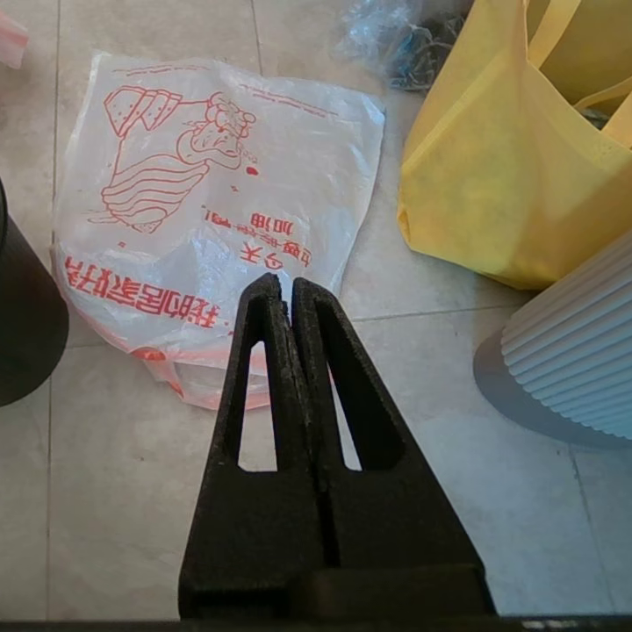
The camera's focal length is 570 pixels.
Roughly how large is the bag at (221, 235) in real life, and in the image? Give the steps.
Real span ≈ 35.7 cm
Edges: (55, 198), (345, 263)
Span in the image = sqrt((345 - 55)^2 + (263 - 198)^2) = 297 px
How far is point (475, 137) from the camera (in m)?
0.556
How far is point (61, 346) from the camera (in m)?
0.652
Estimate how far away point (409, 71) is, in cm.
72.7
